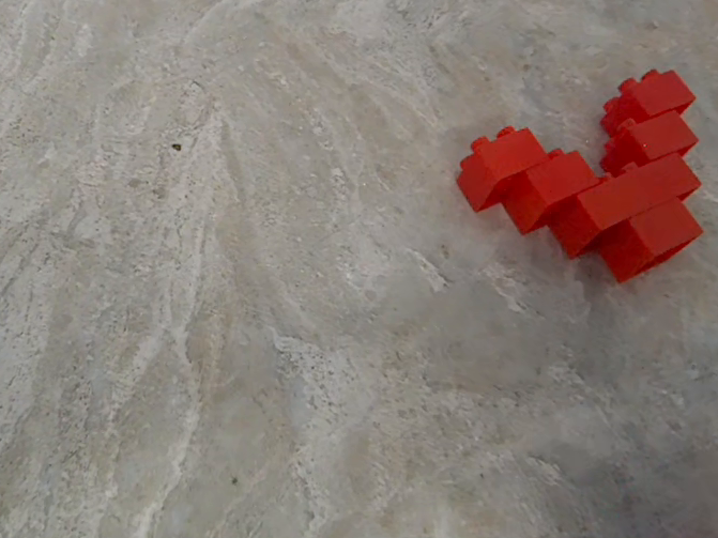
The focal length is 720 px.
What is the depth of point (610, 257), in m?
0.356
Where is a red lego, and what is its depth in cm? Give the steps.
Pixel: (502, 158)
Opposite edges: (464, 193), (528, 130)
Span in the image = √((528 - 464)² + (193 - 130)²) = 90 px
Actual span ≈ 4.2 cm
Depth = focal length · actual span / span in the image = 720 · 4.2 / 90 = 33.6 cm
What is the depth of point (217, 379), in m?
0.313
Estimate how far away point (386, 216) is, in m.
0.360
